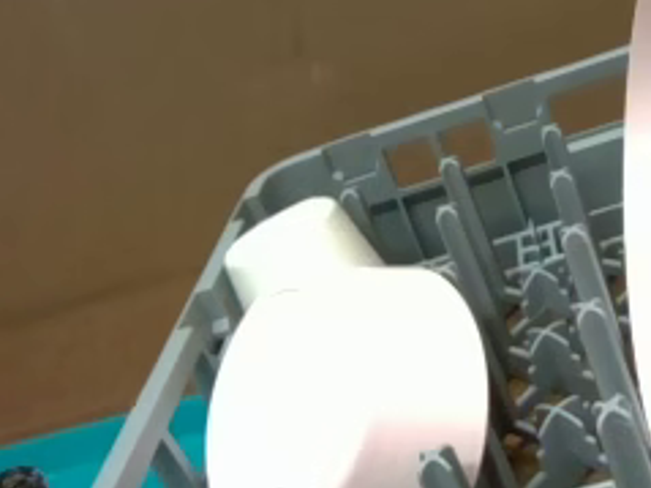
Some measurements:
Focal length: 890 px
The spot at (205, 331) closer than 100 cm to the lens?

yes

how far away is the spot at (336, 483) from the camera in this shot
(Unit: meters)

0.279 m

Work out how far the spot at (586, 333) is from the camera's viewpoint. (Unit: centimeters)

29.4 cm

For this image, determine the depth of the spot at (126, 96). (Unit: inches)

25.4 in

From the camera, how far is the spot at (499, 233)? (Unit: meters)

0.503 m

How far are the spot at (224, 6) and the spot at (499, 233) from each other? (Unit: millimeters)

245 mm

